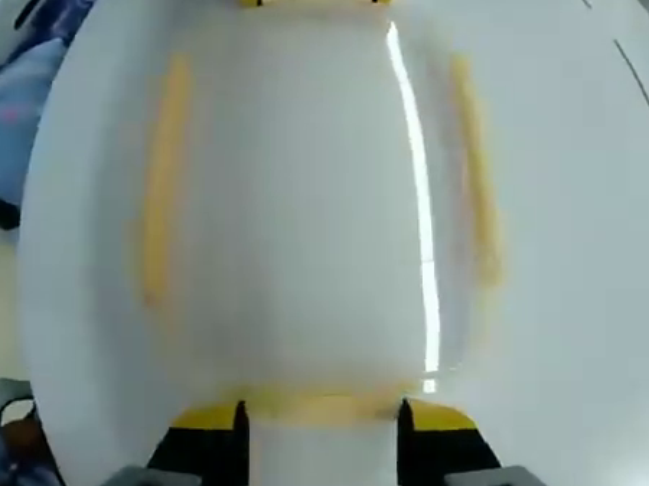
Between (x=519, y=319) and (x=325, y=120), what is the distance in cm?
13.3

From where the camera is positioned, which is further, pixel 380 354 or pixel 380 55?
pixel 380 55

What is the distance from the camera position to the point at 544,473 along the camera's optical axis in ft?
0.35

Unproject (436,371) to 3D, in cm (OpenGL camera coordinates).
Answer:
(4.9, -5.5, -11.8)

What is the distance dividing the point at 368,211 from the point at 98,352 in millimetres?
150

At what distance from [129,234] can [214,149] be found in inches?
2.27

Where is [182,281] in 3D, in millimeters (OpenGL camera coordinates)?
(-62, -16, -122)

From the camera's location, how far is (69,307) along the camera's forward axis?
0.12 m

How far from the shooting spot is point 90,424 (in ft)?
0.36

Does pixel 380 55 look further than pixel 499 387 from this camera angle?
Yes

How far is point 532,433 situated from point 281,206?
0.583ft

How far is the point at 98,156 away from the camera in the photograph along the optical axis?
0.13 meters

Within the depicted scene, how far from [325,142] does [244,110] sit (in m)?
0.04

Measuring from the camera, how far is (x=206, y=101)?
0.14 m

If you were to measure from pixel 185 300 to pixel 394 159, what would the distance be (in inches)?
4.40

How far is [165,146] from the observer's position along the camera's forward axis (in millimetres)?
132

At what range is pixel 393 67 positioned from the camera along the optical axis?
0.461ft

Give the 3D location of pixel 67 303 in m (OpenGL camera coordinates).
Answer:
(-0.140, -0.029, -0.119)

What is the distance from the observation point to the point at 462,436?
7.0 cm

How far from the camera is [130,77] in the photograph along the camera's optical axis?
0.457ft
